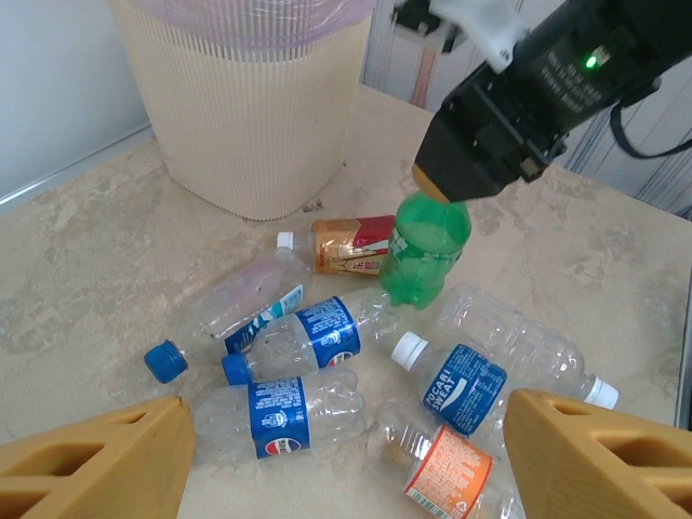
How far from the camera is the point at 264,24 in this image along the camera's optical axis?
0.319 meters

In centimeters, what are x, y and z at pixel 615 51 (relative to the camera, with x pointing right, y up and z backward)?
(12.3, 9.2, -18.7)

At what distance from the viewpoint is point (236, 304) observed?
1.207 feet

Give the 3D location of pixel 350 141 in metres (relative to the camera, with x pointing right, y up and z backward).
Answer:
(0.014, 0.174, -0.636)

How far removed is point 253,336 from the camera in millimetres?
367

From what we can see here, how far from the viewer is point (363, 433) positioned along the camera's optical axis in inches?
13.89

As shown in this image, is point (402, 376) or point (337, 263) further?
point (337, 263)

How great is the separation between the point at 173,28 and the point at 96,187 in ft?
0.875

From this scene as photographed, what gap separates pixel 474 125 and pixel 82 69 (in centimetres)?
56.8

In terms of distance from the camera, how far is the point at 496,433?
1.186 ft

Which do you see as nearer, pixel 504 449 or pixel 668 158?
pixel 504 449

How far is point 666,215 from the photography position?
590 millimetres

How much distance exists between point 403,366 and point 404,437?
0.245ft

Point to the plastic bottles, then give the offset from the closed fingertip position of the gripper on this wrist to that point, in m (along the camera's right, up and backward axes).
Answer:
(325, 338), offset (-0.014, -0.034, -0.259)

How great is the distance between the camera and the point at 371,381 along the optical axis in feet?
1.272

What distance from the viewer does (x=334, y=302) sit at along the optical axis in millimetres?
374

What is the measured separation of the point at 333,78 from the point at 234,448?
0.344 metres
